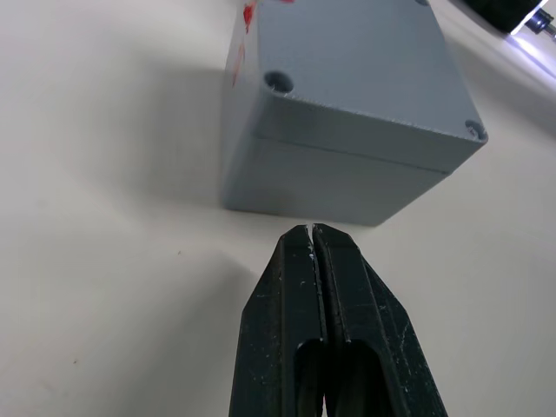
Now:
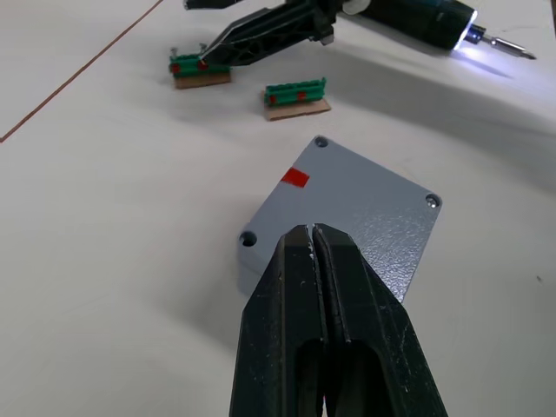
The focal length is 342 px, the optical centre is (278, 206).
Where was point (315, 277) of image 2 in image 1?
on the gripper
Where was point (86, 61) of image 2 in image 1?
out of view
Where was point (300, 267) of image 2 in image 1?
on the gripper
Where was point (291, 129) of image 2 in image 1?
hidden
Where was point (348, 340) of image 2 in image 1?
on the gripper
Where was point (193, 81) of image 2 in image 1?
out of view
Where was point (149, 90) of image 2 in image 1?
out of view
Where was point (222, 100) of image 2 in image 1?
out of view
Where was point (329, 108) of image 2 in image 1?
hidden
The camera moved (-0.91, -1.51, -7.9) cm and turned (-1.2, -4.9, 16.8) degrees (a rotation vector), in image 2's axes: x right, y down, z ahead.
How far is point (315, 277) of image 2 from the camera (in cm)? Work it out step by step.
In image 1: it moves with the camera, so can't triangulate
Estimated depth ~ 6.8 cm
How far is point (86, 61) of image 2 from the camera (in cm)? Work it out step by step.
In image 1: out of view, so can't triangulate
Estimated depth ~ 23.3 cm
